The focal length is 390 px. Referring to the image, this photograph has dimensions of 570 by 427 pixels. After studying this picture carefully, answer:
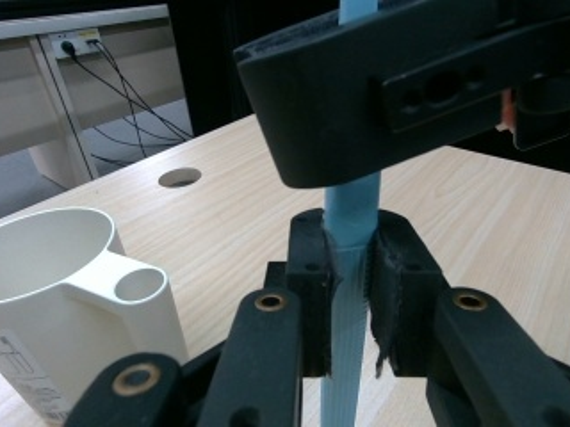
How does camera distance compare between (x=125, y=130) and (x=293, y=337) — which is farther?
(x=125, y=130)

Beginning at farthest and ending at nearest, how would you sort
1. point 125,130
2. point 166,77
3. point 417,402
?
1. point 125,130
2. point 166,77
3. point 417,402

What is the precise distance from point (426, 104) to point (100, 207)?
1.366 feet

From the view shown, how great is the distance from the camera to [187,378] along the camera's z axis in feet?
0.21

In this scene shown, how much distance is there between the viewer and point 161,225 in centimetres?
38.1

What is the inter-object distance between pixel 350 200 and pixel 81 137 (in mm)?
1717

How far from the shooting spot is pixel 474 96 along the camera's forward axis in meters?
0.06

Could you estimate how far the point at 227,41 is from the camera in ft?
4.46

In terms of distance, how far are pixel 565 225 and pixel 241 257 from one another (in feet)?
0.96

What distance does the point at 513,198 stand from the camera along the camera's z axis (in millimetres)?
372

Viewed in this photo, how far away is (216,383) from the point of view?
2.06 inches

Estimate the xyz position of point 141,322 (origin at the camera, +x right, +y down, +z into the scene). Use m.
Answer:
(-0.058, 0.045, 0.163)

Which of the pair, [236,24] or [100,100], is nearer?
[236,24]

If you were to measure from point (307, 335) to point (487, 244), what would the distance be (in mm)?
294

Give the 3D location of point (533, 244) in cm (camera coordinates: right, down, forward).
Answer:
(21.2, 2.7, 31.2)

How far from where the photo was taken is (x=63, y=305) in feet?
0.57

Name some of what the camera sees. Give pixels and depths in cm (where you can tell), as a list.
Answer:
- cup (45, 285)
- toothbrush (351, 214): 7.8 cm

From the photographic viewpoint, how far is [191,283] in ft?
1.01
